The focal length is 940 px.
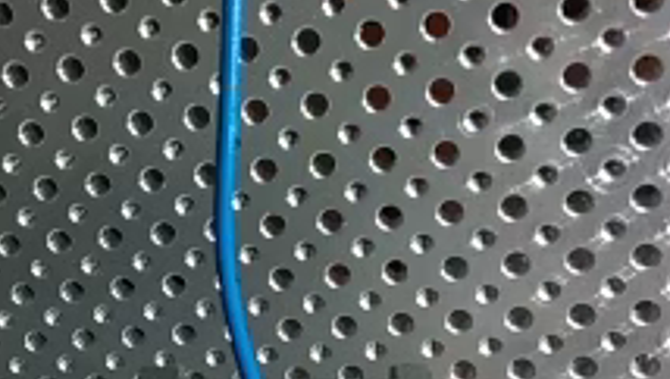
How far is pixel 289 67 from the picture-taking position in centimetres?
30.5

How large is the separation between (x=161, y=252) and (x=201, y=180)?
0.03 m

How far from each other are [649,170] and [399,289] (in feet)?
0.29

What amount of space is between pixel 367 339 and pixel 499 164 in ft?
0.26

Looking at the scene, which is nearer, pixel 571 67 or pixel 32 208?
pixel 571 67

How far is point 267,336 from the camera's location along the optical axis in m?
0.34

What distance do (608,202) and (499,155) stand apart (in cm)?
3.8

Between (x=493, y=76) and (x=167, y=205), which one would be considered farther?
(x=167, y=205)

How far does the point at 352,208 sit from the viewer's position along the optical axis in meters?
0.32

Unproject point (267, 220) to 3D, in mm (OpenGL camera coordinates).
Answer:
(-23, -11, -328)

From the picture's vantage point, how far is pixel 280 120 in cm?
31.2

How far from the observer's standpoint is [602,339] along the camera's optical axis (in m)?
0.32

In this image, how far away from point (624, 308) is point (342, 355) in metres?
0.10

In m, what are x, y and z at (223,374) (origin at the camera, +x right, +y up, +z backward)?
(-0.041, -0.069, -0.346)

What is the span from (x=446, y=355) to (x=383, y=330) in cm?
2.4

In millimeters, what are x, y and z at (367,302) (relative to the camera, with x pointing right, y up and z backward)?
(12, -40, -332)

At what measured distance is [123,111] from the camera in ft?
1.04

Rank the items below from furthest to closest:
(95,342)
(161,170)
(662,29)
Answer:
1. (95,342)
2. (161,170)
3. (662,29)

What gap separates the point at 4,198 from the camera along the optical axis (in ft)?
1.09

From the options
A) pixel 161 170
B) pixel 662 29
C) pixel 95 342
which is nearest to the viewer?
pixel 662 29

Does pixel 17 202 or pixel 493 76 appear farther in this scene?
pixel 17 202

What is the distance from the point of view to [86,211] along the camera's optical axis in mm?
336

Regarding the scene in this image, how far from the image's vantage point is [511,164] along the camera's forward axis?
0.31 m
